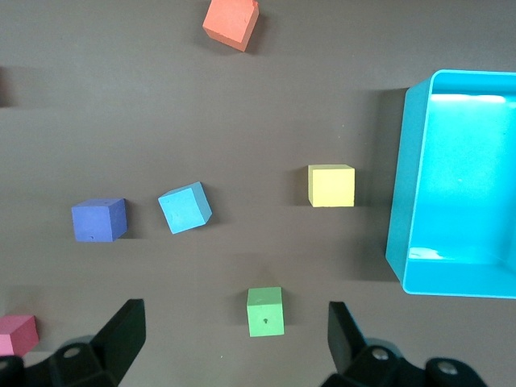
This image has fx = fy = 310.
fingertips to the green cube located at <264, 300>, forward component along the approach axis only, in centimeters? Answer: 36.3 centimeters more.
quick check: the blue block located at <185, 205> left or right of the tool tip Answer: Left for the blue block located at <185, 205>.
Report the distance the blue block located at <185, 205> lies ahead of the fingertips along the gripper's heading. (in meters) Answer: Close to 0.334 meters.
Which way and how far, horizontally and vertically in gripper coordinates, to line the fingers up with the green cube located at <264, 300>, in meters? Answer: You'd move 0.021 meters to the right and 0.168 meters down.
